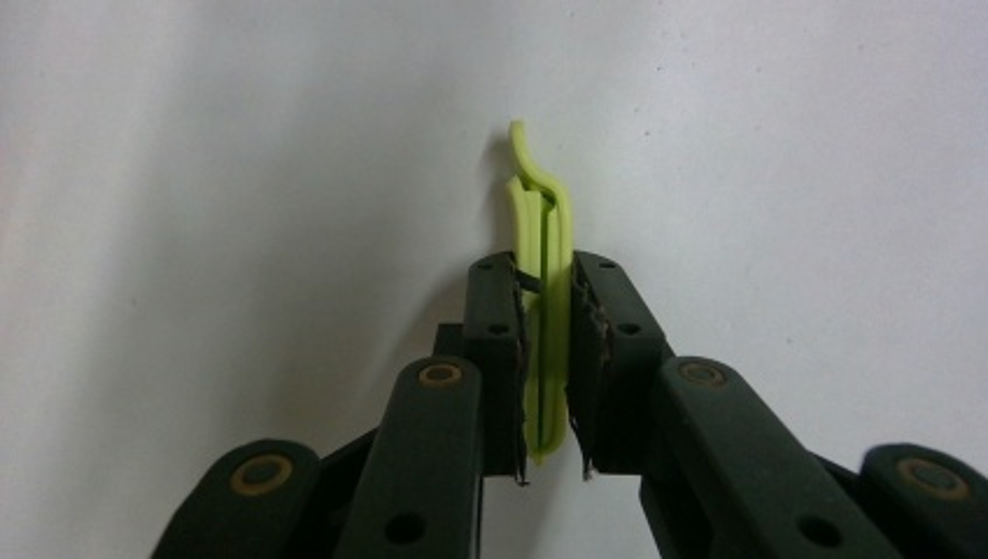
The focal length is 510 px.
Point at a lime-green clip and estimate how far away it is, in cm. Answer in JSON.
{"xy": [539, 199], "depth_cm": 8.8}
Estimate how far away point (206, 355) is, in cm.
11.3
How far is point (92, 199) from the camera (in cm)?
11.1
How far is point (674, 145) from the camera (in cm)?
10.9
